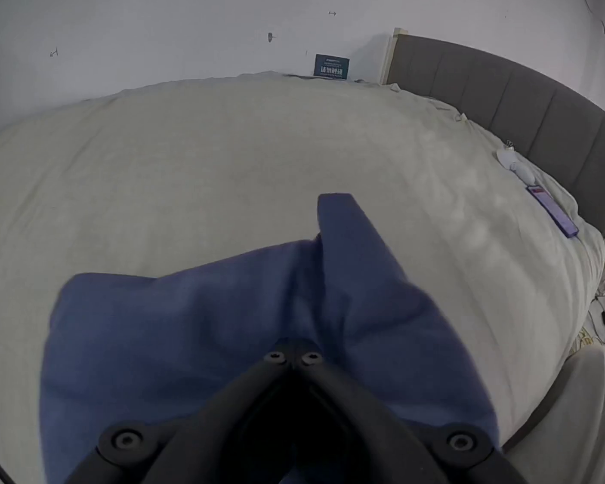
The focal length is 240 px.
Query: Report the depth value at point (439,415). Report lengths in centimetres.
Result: 9.8 cm.
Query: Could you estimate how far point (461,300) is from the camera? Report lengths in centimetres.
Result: 18.3 cm.
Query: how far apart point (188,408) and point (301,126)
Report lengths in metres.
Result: 0.406 m.
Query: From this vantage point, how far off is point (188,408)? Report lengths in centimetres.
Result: 9.8 cm.
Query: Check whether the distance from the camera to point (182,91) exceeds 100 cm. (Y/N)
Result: N.
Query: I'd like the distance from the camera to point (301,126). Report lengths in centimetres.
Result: 38.4 cm.
